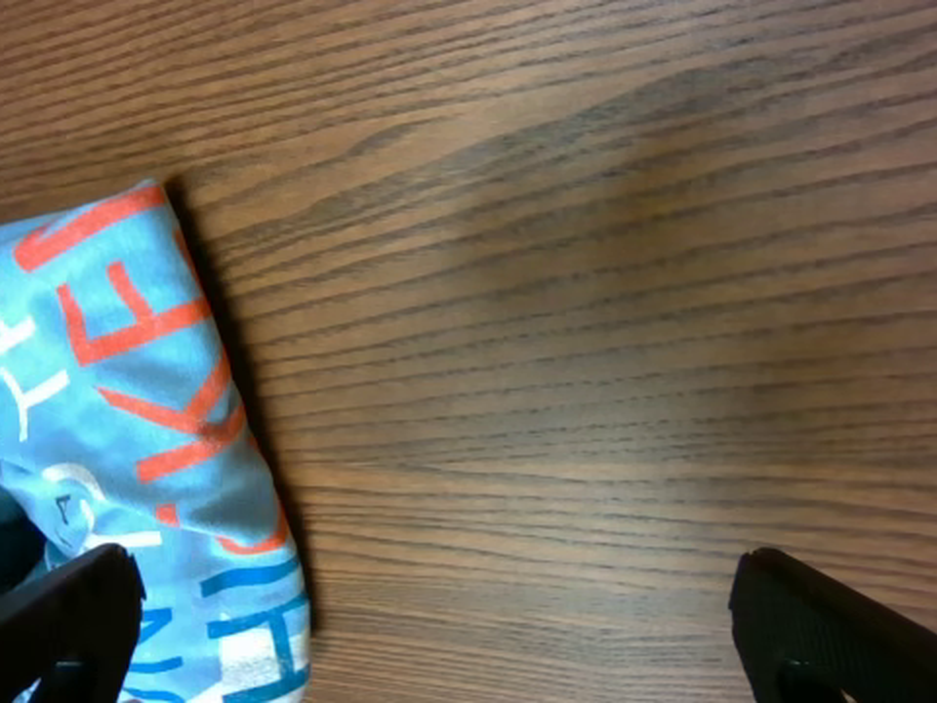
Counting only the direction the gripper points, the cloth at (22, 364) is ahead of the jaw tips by 12.9 centimeters.
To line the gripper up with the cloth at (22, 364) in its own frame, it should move 14.8 centimeters to the left and 2.7 centimeters down.
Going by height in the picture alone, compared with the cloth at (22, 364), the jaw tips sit lower.
